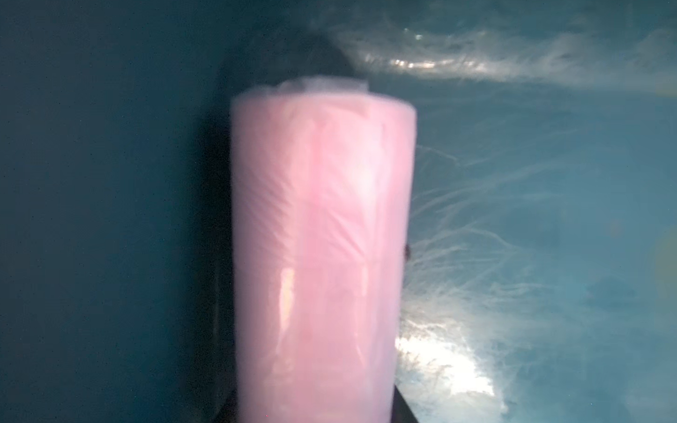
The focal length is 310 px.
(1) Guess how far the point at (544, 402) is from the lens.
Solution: 4.4 inches
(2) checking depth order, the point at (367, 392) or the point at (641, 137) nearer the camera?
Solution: the point at (367, 392)
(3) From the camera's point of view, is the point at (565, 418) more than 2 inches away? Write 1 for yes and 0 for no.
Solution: 1
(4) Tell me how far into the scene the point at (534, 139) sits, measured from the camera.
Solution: 3.5 inches
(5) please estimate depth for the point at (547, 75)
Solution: 3.4 inches
